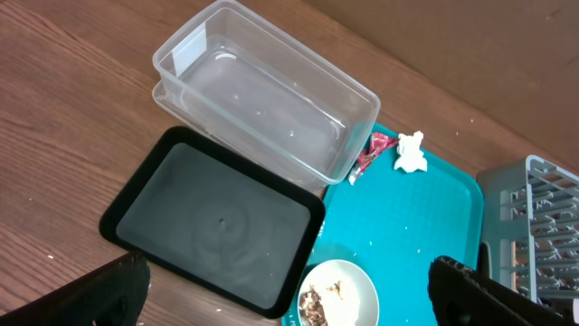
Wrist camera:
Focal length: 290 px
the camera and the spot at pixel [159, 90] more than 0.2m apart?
Yes
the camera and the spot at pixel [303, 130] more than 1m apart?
No
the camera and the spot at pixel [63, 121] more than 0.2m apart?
Yes
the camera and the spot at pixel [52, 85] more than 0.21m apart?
Yes
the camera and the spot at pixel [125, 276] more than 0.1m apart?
No
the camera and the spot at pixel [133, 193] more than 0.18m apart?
Yes
